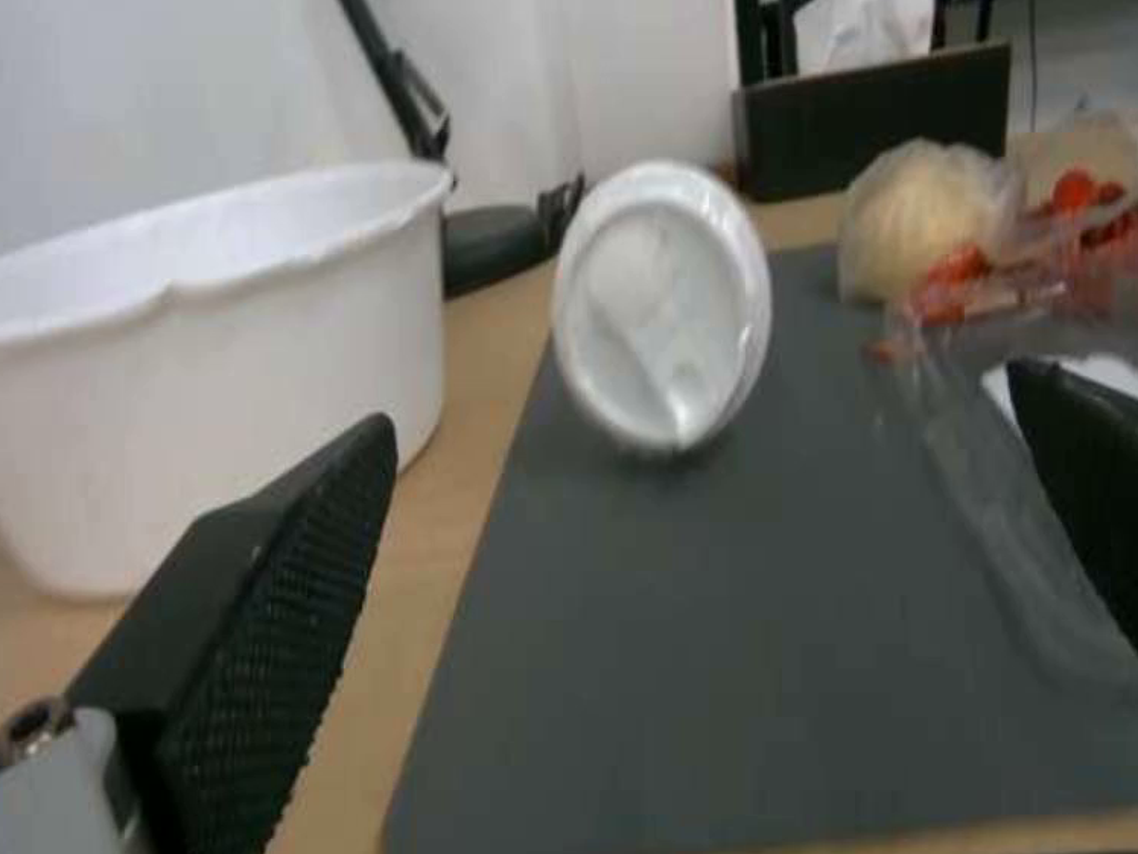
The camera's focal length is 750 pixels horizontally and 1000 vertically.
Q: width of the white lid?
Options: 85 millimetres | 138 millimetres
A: 85 millimetres
